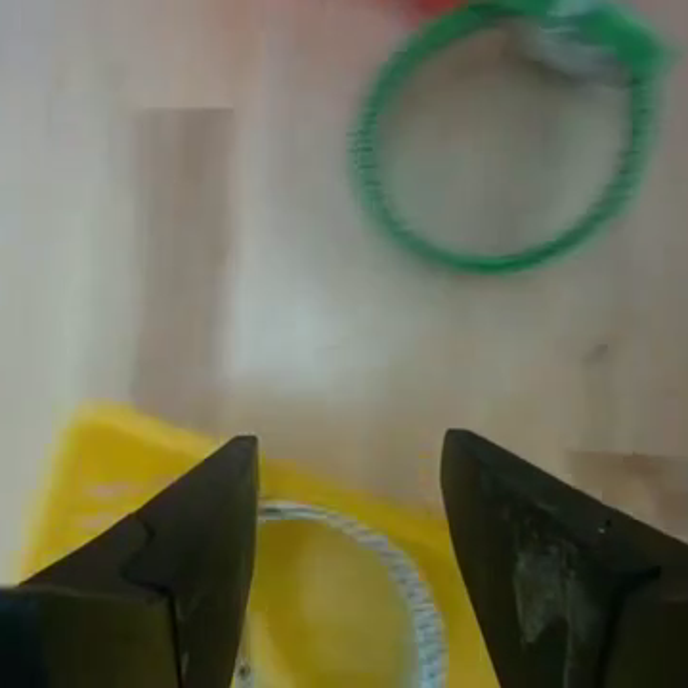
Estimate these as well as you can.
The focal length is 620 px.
**Question:** Move the jaws to point at the yellow basket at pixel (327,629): how far each way?
a: left 0 cm; down 7 cm
b: left 0 cm; up 7 cm
**Answer:** a

**Question:** would 1.3 cm of forward travel leave the gripper short of the yellow basket
a: No
b: Yes
**Answer:** b

